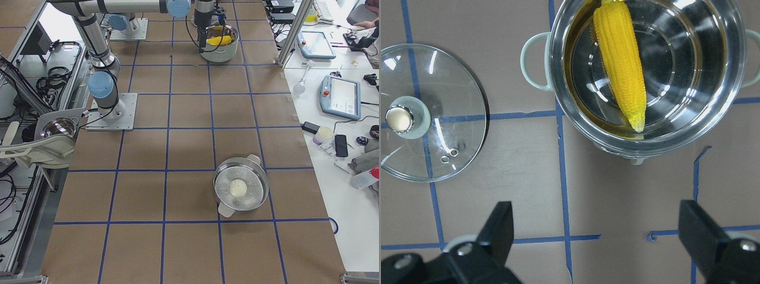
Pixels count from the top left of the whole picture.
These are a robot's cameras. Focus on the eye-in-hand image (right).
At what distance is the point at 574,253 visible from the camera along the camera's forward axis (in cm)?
52.5

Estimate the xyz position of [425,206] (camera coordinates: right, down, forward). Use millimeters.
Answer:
(-275, 120, 506)

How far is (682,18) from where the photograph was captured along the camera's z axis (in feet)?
1.275

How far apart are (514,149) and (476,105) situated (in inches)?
3.87

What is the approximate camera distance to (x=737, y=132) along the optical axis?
0.484 m

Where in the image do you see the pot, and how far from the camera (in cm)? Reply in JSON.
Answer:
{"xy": [559, 61], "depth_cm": 33.8}

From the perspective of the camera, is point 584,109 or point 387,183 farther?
point 387,183

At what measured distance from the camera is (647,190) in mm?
502

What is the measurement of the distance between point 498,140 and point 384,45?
0.243 meters

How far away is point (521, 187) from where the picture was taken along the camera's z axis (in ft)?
1.642

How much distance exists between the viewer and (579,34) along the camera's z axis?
0.395 m

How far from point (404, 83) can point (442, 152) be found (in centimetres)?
13.1

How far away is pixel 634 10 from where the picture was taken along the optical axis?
403 millimetres

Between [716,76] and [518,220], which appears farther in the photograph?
[518,220]

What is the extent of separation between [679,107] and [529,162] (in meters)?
0.264

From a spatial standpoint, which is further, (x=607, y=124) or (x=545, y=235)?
(x=545, y=235)

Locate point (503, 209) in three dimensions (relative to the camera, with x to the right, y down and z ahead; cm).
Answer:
(-3.4, 3.3, 13.1)

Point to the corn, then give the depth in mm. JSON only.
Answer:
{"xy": [621, 61], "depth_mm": 368}

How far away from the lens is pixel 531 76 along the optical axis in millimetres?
464
